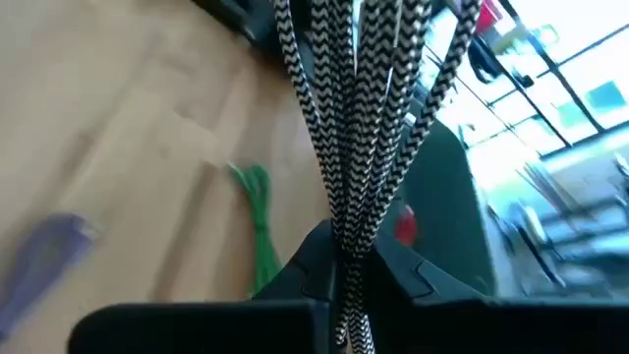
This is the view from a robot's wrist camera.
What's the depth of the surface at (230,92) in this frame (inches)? 15.8
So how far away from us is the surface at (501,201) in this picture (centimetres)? 338.6
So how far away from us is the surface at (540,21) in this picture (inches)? 123.4
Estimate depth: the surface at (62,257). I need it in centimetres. 22.3
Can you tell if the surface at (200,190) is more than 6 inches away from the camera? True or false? true
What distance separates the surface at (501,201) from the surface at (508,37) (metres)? 1.964
